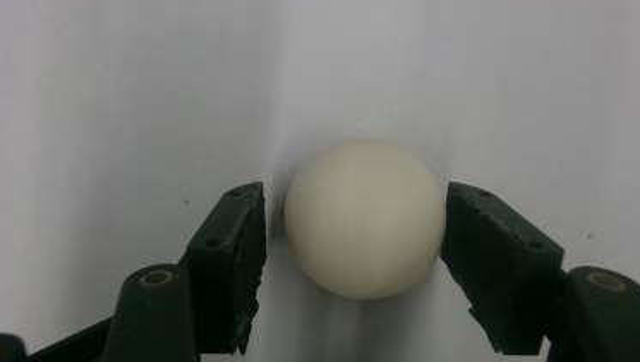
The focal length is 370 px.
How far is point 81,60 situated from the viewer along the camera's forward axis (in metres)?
0.127

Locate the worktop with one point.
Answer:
[88,84]

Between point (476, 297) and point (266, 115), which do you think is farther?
point (266, 115)

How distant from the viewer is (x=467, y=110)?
11.9cm

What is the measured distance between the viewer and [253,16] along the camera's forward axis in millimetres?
123

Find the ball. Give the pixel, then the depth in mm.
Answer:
[364,218], 84 mm

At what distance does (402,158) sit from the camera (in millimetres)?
80

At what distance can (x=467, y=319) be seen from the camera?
0.119m

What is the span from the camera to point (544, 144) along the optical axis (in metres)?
0.117

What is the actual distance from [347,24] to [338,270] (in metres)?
0.079

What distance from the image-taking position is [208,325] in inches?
2.71

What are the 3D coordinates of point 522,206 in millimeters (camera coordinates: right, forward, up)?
(65, 118, -8)

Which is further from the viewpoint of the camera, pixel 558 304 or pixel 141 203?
pixel 141 203

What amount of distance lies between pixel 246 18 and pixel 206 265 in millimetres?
89

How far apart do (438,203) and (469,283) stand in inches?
0.80

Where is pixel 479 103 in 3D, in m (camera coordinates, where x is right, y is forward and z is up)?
(0.051, 0.119, 0.025)

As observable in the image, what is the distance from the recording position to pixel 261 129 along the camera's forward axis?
123 millimetres

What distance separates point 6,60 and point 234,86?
80 millimetres
